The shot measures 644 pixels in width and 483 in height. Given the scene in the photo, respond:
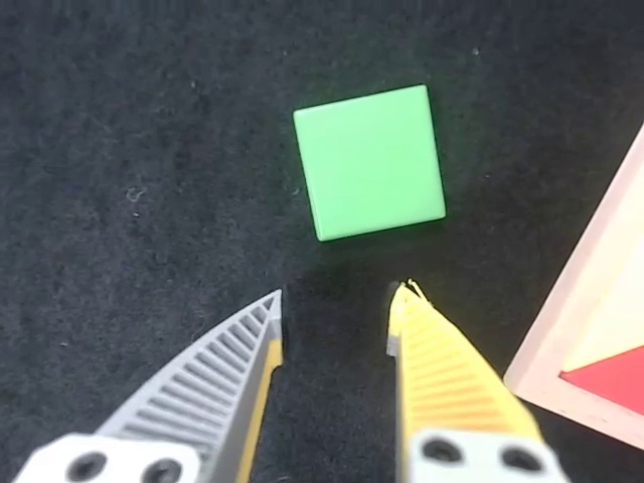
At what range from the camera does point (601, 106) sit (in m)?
0.13

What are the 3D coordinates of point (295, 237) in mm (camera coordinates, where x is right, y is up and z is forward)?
(-5, -1, 134)

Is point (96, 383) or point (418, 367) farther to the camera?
point (96, 383)

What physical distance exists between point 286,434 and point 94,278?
7.6 centimetres

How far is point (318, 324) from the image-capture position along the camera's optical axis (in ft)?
0.46

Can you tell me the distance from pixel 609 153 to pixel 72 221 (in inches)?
6.06

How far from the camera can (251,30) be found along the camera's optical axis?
0.12 meters

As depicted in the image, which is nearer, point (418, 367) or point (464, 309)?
point (418, 367)

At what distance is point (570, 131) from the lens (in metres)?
0.13

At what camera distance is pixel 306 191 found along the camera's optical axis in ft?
0.43

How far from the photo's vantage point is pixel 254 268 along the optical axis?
0.14 m

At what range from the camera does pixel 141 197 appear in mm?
131

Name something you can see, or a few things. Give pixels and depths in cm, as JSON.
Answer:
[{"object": "green square", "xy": [369, 160], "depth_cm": 12.0}]

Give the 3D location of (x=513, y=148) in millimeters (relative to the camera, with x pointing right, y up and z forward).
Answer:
(57, 25, 129)

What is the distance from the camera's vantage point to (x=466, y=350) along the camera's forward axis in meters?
0.10

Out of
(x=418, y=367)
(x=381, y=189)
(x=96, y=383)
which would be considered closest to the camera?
(x=418, y=367)

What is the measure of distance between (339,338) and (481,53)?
0.295ft
